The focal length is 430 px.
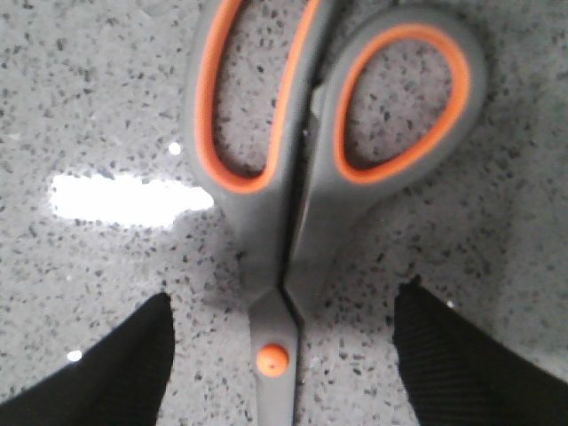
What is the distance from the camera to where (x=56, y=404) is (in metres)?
0.07

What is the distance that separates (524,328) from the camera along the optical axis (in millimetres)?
138

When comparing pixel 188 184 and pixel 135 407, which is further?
pixel 188 184

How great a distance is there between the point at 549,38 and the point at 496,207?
0.05 meters

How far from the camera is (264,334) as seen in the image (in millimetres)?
139

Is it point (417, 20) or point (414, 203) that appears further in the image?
point (414, 203)

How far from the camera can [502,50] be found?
12.2cm

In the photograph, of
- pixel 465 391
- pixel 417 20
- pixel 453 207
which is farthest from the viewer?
pixel 453 207

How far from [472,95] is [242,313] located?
9.6 centimetres

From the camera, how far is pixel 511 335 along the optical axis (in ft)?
0.46

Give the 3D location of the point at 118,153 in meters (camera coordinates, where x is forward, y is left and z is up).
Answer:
(0.137, 0.053, 0.016)

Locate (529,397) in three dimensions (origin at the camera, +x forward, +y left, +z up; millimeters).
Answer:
(66, -36, -29)

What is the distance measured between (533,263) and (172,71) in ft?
0.41

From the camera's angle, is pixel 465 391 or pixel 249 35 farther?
pixel 249 35

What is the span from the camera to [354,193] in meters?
0.12

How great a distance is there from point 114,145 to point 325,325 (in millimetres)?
89

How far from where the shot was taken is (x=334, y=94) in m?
0.12

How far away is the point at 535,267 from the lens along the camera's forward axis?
0.439 ft

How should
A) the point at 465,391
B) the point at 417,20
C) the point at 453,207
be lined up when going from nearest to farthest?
1. the point at 465,391
2. the point at 417,20
3. the point at 453,207

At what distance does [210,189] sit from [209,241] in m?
0.02

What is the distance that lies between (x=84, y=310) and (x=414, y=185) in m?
0.12

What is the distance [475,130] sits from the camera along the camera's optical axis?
12.7cm

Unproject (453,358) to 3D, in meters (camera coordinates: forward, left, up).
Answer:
(0.082, -0.031, -0.029)
